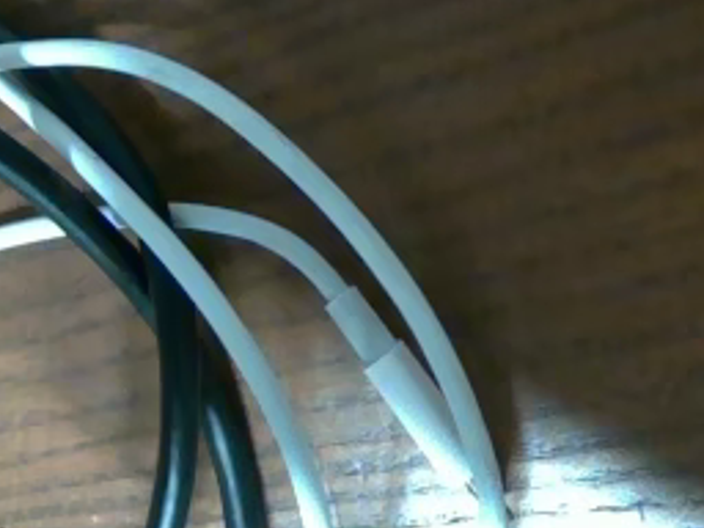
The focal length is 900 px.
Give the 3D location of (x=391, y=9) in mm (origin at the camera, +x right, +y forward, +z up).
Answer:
(5, 97, 27)

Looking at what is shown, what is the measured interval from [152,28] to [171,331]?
0.035 meters

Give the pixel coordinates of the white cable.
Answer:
[383, 347]

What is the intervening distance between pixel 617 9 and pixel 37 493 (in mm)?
100

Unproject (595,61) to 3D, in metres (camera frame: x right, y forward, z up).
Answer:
(0.025, 0.091, 0.021)

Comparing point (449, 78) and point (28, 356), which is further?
point (28, 356)

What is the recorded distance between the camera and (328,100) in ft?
0.333

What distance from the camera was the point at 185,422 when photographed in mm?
110

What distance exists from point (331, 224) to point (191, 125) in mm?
21

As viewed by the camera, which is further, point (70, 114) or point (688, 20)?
point (70, 114)

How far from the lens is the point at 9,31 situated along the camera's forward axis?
11.1 centimetres

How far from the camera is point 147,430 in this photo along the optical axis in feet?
0.392

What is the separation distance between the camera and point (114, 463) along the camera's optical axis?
123 millimetres

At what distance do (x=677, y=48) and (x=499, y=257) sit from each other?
29 mm

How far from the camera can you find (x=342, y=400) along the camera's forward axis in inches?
4.29

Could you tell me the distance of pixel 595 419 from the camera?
99 mm

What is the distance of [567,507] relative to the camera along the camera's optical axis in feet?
0.335
